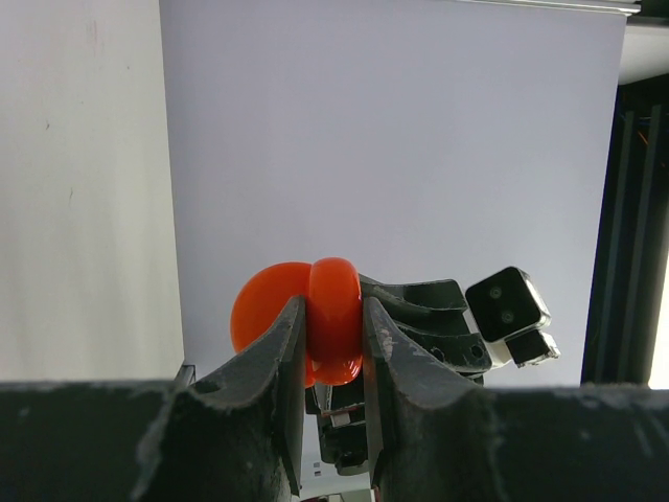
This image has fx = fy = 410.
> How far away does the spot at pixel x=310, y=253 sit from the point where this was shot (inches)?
The spot at pixel x=310, y=253 sits about 32.3 in away.
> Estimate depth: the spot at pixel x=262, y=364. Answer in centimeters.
It's about 8.6 cm away.
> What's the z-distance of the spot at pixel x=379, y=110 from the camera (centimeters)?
79.5 cm, roughly.
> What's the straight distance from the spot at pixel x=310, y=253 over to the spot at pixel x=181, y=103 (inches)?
14.4 in
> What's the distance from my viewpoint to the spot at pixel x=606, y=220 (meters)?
It's 2.084 m away.
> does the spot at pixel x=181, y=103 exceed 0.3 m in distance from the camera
yes
